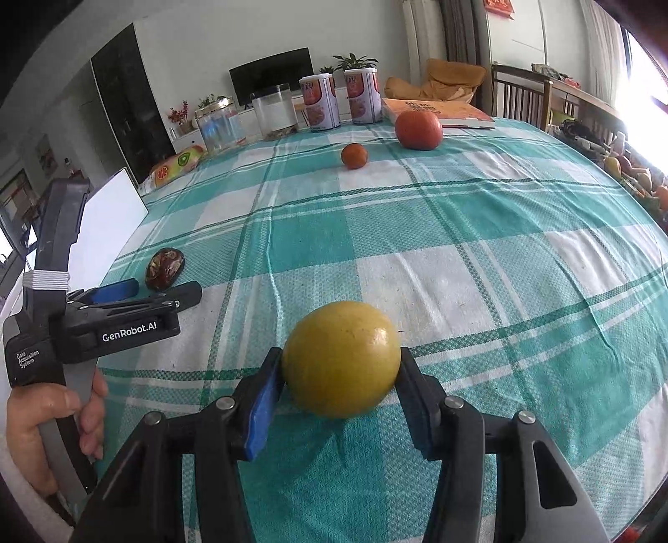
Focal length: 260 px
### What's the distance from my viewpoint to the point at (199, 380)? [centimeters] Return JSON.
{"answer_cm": 13.4}

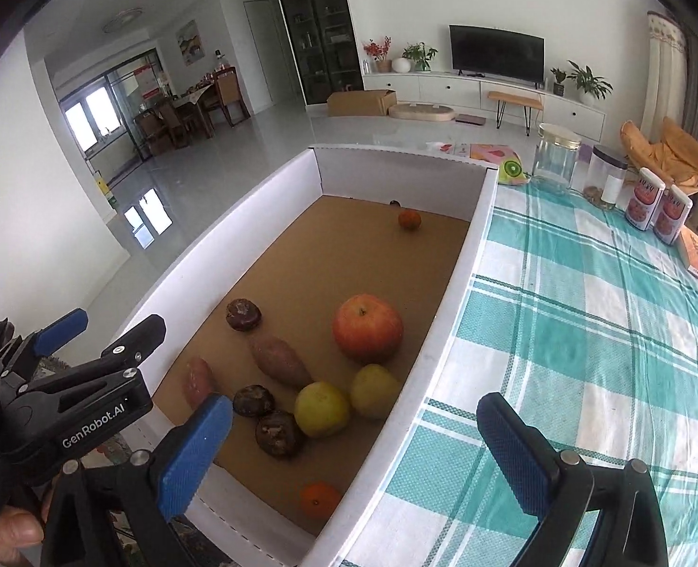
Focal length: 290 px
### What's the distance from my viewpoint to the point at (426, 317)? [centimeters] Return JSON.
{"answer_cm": 31.1}

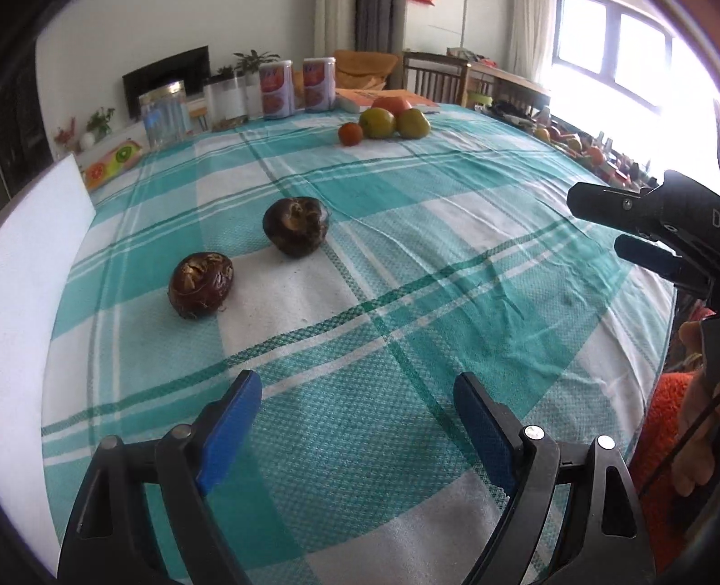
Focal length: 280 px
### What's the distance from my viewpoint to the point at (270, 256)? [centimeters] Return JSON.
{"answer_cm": 17.7}

